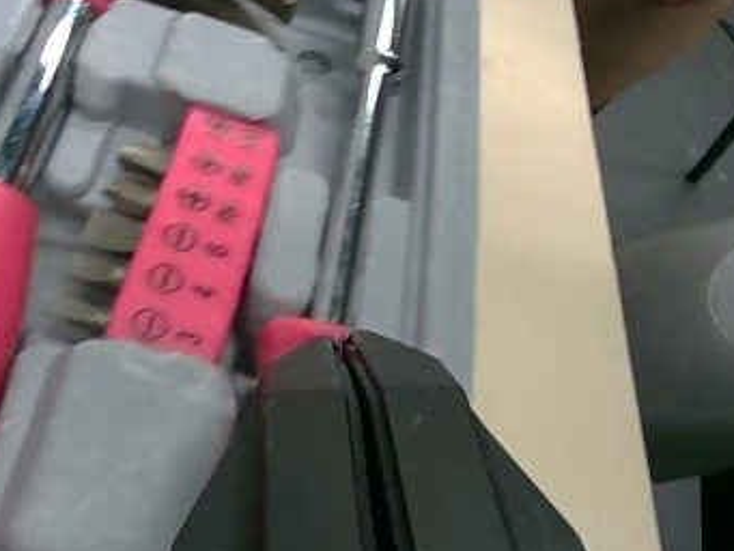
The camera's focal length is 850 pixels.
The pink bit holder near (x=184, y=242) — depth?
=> Roughly 11.9cm from the viewpoint.
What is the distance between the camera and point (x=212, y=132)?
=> Estimated at 13.2cm.
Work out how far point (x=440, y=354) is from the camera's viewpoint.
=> I'd say 12.3cm.
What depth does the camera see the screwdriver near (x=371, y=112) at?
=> The screwdriver near (x=371, y=112) sits about 15.0cm away.
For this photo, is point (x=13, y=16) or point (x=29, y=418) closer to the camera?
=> Point (x=29, y=418) is nearer.
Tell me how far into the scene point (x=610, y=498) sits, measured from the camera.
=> I'd estimate 14.0cm.
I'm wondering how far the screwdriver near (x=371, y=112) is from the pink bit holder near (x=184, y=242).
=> My estimate is 4.7cm.
